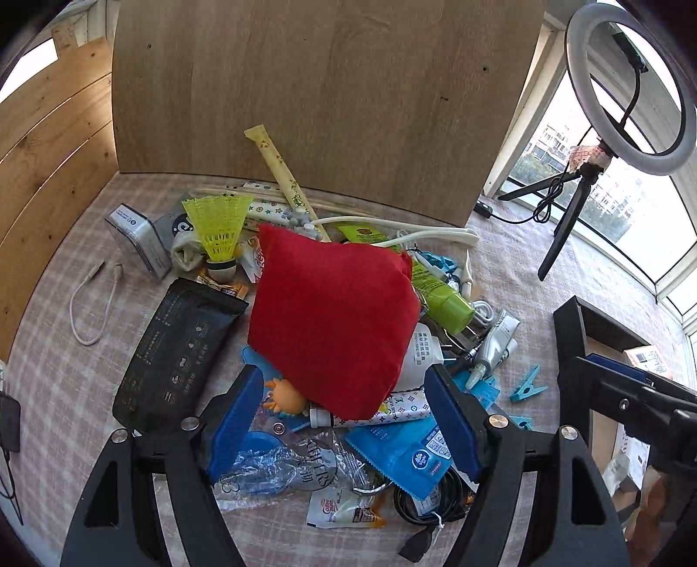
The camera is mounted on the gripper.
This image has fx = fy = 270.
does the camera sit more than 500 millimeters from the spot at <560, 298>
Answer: No.
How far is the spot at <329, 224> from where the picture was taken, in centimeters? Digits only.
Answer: 25
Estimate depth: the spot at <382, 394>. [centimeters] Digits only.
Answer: 13
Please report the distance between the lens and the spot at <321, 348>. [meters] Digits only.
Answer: 0.14
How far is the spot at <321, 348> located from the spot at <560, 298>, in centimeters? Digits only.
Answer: 36
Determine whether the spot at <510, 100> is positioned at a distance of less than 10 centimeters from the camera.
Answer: No.
